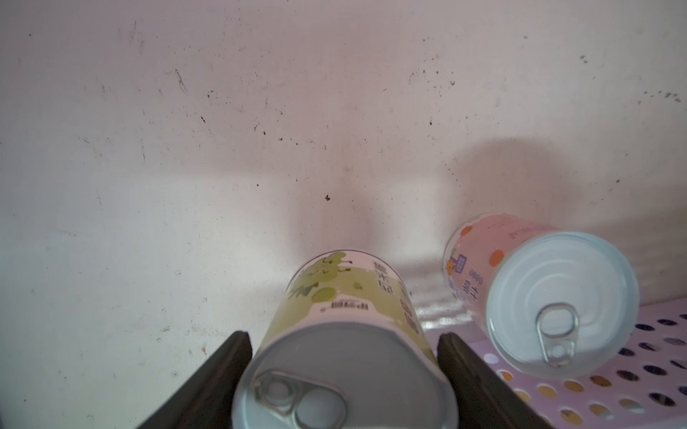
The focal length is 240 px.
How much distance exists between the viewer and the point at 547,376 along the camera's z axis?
12.8 centimetres

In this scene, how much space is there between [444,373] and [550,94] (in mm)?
190

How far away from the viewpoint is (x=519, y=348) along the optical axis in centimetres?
12.8

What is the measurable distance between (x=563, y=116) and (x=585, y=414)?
0.167m

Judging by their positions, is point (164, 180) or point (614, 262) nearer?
point (614, 262)

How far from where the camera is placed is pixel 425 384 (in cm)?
7.3

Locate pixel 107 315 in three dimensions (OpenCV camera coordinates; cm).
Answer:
(-19.6, 8.1, 19.8)

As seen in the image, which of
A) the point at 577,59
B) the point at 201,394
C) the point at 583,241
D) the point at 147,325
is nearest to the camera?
the point at 201,394

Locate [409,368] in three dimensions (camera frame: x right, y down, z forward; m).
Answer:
(0.020, 0.047, 0.076)

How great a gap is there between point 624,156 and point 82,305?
0.429 metres

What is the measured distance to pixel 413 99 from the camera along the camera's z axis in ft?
0.556

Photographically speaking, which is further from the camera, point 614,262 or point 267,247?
point 267,247

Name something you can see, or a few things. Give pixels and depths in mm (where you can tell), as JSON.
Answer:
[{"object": "green-labelled can", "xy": [334, 297]}, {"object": "pink-labelled can", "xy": [539, 293], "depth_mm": 123}]

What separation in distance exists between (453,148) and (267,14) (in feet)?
0.516

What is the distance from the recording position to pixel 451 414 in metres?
0.063

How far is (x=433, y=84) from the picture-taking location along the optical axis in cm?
16.8

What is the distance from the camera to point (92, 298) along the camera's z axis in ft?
0.646

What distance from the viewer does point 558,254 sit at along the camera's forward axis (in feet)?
0.393
